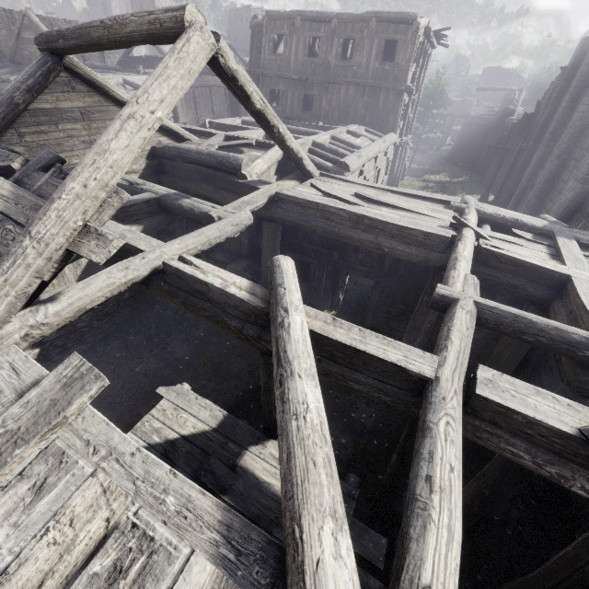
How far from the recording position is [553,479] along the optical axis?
3.17 metres

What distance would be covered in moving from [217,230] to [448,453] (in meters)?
5.07

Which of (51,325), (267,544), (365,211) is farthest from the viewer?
(365,211)

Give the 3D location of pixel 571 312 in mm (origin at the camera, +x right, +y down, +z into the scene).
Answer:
(4670, 302, 4957)

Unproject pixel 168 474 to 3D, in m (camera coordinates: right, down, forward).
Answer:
(-1.01, 1.45, 2.37)

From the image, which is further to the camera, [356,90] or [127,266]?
[356,90]

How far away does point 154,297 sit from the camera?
38.6 feet

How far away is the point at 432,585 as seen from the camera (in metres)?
1.86

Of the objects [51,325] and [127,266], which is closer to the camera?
[51,325]

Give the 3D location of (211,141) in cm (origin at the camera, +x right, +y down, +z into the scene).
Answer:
(-279, -513, 985)

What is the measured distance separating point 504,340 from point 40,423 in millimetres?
8291

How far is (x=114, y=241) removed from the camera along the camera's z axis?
3670 mm

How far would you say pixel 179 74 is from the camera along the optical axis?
4145 mm

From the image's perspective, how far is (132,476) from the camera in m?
2.35

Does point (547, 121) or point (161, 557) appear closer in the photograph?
point (161, 557)

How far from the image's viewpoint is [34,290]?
356 cm

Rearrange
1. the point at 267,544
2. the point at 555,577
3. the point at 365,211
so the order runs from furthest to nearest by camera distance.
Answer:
the point at 365,211, the point at 555,577, the point at 267,544

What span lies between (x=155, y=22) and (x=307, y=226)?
4695 mm

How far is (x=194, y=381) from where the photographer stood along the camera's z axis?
902cm

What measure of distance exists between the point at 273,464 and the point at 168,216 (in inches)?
238

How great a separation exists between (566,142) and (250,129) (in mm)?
15512

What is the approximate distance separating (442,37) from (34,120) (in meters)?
21.5

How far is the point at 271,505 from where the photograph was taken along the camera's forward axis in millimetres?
4746
